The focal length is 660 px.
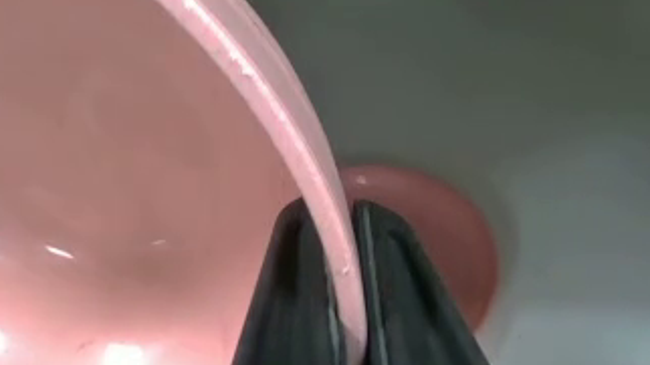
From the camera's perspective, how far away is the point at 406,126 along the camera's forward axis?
19.90 inches

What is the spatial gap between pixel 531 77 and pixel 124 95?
429 mm

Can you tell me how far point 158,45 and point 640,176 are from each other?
374 millimetres

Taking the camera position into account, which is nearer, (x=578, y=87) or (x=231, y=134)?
(x=231, y=134)

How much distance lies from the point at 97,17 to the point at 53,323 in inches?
3.23

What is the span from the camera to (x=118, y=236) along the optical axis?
0.157 metres

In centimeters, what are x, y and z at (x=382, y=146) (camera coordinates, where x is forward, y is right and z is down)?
(49.5, 4.2, -2.6)

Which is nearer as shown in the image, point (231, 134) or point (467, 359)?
point (467, 359)

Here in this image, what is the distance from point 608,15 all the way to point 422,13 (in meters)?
0.153

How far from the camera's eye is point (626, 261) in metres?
0.377

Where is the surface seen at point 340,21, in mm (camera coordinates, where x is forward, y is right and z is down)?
(618, 13, -147)

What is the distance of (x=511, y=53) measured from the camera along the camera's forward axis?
54.0cm

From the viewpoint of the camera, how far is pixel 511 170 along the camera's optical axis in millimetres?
449

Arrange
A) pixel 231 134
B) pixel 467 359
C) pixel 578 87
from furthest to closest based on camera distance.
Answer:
pixel 578 87
pixel 231 134
pixel 467 359

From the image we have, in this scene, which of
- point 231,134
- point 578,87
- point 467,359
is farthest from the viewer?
point 578,87

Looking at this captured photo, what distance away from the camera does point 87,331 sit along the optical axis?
0.534 feet

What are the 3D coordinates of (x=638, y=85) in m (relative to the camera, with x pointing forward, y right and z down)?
(0.483, 0.223, -0.068)

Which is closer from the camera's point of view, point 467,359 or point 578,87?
point 467,359

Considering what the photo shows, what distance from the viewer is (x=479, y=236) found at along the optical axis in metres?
0.405

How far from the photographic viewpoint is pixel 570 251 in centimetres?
39.1

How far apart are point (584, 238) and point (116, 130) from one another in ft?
1.062

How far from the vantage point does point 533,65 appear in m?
0.522

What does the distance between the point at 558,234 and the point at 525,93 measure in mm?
140
